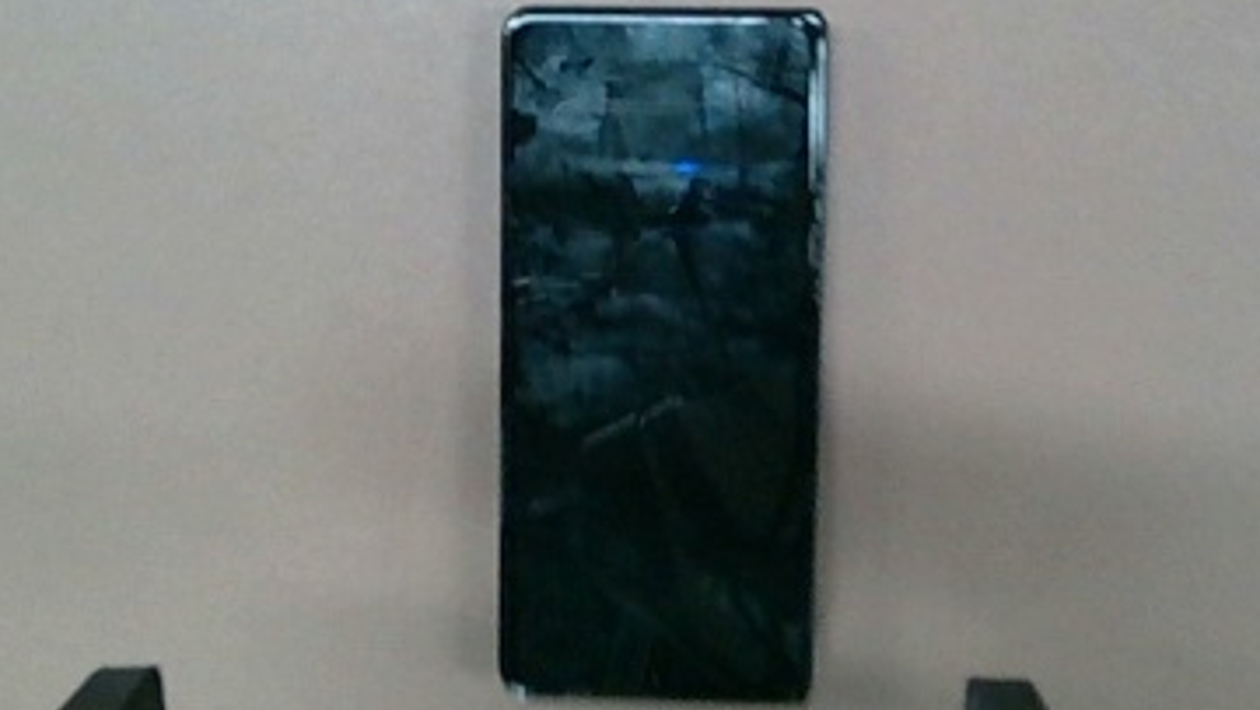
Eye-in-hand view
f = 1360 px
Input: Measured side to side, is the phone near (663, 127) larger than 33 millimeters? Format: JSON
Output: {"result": true}
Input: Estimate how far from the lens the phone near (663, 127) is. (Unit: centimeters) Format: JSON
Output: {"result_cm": 29.3}
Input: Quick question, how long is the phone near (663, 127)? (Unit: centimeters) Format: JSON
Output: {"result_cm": 15.2}
